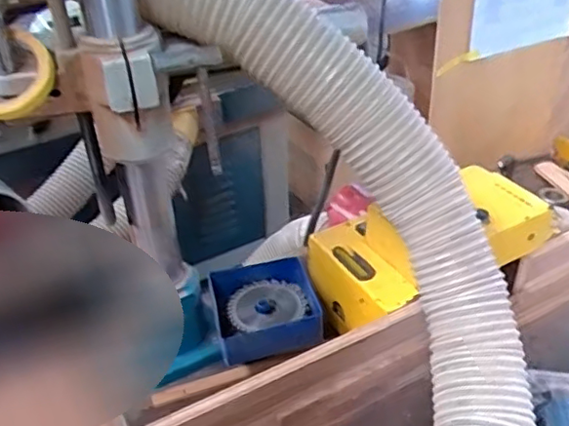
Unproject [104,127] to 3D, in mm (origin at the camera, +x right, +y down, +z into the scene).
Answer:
(-194, -93, 637)

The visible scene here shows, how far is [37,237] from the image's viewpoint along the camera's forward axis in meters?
0.849

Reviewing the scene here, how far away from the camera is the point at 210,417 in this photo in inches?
26.96

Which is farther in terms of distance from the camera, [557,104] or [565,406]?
[557,104]

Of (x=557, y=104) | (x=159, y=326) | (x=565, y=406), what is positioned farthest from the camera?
(x=557, y=104)

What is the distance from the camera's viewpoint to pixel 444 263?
69.3 cm

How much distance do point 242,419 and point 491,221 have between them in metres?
0.437

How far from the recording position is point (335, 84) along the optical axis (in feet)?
2.255

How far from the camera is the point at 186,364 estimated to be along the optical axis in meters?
0.864

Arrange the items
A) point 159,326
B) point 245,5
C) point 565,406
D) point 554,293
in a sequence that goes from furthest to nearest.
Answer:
point 554,293 → point 159,326 → point 565,406 → point 245,5

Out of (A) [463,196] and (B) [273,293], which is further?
(B) [273,293]

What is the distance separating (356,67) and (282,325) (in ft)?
1.184

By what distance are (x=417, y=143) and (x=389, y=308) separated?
0.247 metres

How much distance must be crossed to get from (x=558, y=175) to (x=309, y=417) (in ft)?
2.583

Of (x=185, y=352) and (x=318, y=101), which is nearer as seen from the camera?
(x=318, y=101)

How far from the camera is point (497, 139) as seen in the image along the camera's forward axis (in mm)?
1381

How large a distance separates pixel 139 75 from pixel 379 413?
0.560m

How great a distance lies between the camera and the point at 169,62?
1.993 feet

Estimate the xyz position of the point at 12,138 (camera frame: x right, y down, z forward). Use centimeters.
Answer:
(-59.7, -16.3, 129.2)

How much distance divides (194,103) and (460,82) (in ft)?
2.153

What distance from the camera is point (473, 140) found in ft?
4.455

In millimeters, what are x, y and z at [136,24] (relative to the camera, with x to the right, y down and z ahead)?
(-162, -205, 644)

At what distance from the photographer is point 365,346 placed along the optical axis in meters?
0.789
